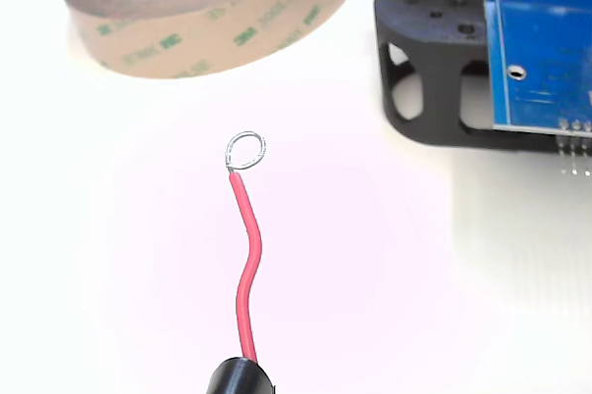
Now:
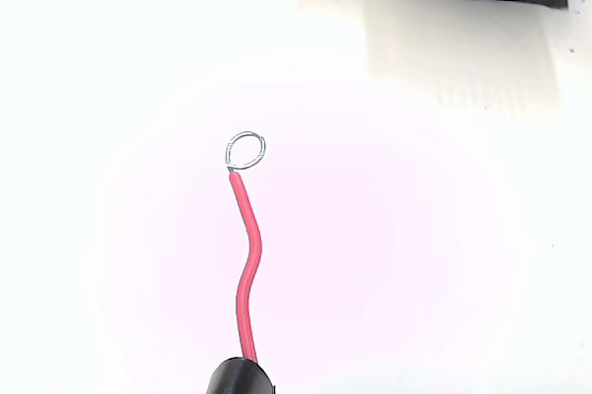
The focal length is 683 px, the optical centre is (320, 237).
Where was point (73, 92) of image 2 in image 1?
[184, 230]
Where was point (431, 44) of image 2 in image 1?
[516, 201]
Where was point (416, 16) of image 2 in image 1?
[504, 170]
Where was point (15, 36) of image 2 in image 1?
[124, 164]
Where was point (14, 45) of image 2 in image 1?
[124, 173]
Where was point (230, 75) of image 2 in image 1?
[332, 228]
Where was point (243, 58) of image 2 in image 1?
[345, 210]
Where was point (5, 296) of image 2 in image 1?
out of view
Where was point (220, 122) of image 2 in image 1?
[322, 273]
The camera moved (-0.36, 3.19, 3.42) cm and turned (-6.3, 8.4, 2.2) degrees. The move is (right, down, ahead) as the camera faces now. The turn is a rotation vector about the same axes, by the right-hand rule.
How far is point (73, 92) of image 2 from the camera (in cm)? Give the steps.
In image 1: (184, 230)
Lens distortion: too large to triangulate
Estimated depth ≈ 29.2 cm
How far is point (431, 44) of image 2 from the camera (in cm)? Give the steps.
In image 1: (516, 201)
Lens distortion: too large to triangulate
Estimated depth ≈ 29.7 cm
